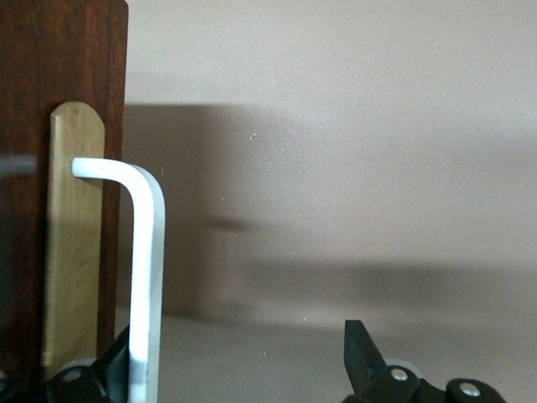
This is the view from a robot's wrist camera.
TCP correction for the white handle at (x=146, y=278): Left by 0.034 meters, up by 0.041 meters
